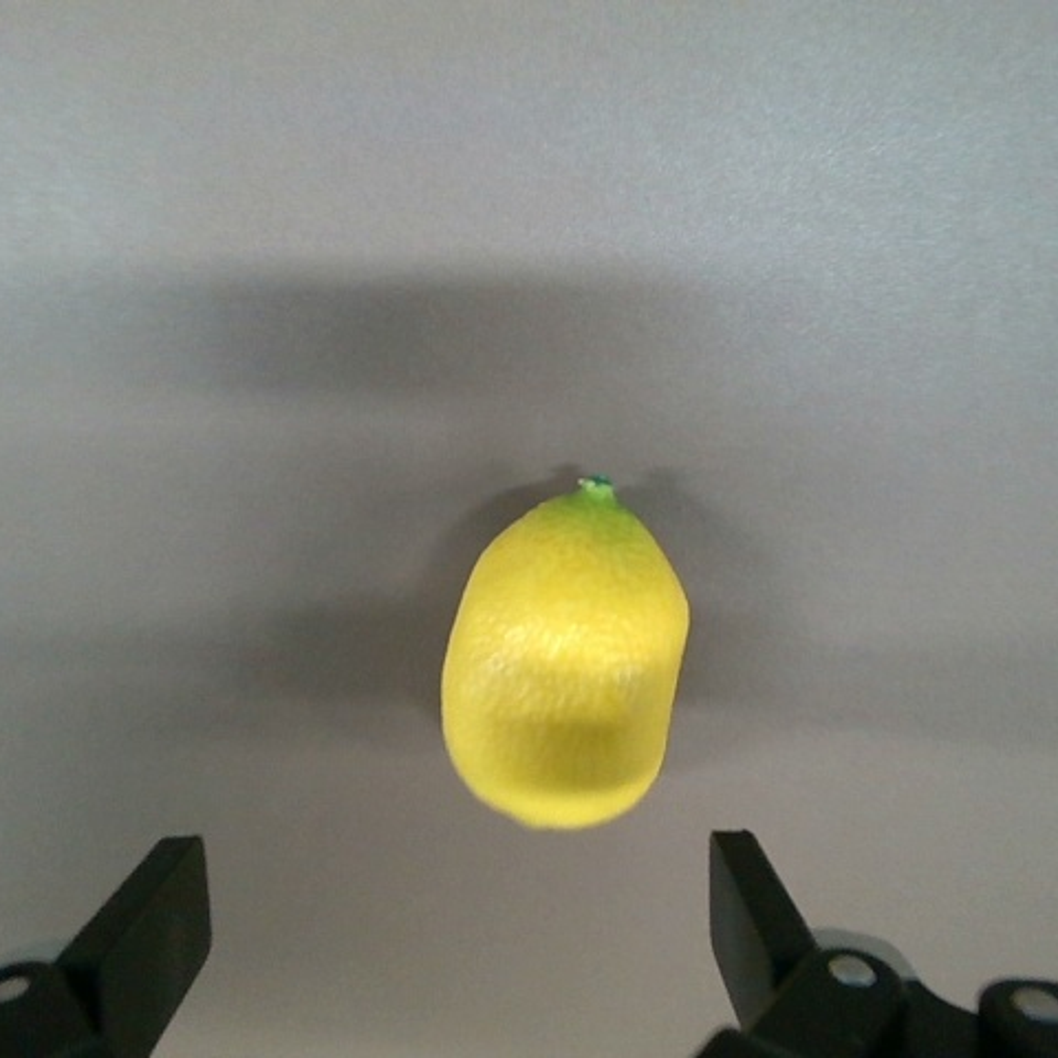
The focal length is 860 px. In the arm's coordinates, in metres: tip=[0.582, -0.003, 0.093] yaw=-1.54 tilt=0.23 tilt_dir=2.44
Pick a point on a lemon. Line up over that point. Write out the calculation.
Lemon: pixel (567, 640)
Where the gripper would land: (496, 734)
Error right in the picture ≈ 0.017 m
Error up in the picture ≈ 0.023 m
Picture right, in the arm's axes = (cos(yaw), sin(yaw)) = (cos(-1.54), sin(-1.54)) = (0.031, -1.000)
Picture up, in the arm's axes = (-sin(yaw), cos(yaw)) = (1.000, 0.031)
Move = error right × picture right + error up × picture up = 0.017 × (0.031, -1.000) + 0.023 × (1.000, 0.031) = (0.024, -0.016) m
Target = tip + move = (0.582, -0.003) + (0.024, -0.016) = (0.606, -0.019) m
Distance to move = √(0.024² + (-0.016)²) = 0.029 m
Lined up before moving (within 0.02 m)? 0.029 ≥ 0.02, so no
